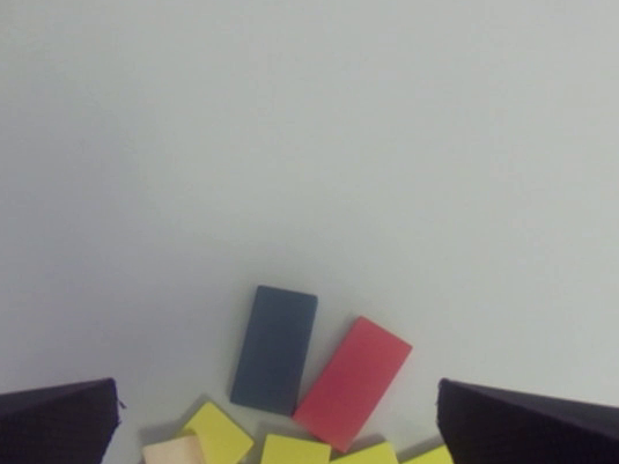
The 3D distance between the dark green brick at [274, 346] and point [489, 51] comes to 16.1 cm.
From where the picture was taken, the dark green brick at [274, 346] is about 17.6 cm away.
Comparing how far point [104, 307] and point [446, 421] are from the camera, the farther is point [104, 307].
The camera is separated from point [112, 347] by 18.4 cm.
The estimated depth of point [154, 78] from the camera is 23.1 cm.
